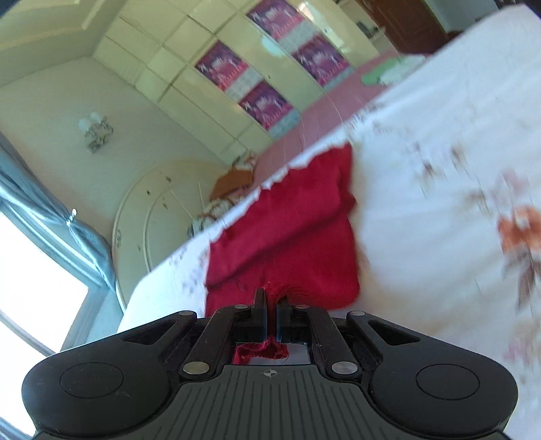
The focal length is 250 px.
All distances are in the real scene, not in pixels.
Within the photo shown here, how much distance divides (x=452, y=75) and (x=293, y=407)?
533mm

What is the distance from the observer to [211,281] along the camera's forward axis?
1.723ft

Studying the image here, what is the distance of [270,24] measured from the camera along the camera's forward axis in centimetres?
170.5

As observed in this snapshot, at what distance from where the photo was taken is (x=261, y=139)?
2502 millimetres

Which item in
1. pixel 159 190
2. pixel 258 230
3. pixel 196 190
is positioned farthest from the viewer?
pixel 196 190

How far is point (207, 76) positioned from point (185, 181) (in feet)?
3.667

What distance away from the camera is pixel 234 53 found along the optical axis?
190.7 centimetres

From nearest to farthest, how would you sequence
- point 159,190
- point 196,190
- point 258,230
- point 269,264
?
point 269,264 → point 258,230 → point 159,190 → point 196,190

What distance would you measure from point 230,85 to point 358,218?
7.748ft

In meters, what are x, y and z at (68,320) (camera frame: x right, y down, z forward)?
(-1.083, 0.461, 0.956)

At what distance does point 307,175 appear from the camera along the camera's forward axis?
1.612 ft

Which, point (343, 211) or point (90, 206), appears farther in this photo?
point (90, 206)

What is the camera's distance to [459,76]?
287 mm

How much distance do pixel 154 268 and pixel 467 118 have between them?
4.945 ft

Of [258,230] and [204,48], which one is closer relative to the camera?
[258,230]

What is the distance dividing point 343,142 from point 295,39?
208.5cm

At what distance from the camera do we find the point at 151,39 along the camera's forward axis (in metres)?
1.716

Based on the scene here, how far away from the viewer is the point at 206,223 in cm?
153.0

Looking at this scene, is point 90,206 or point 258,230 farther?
point 90,206

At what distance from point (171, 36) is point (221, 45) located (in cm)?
52.9

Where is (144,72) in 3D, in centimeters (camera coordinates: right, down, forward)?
(-129.7, -165.8, 194.3)

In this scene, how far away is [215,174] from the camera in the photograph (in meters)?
2.326

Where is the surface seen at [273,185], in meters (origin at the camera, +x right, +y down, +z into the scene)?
(0.004, -0.112, 0.580)
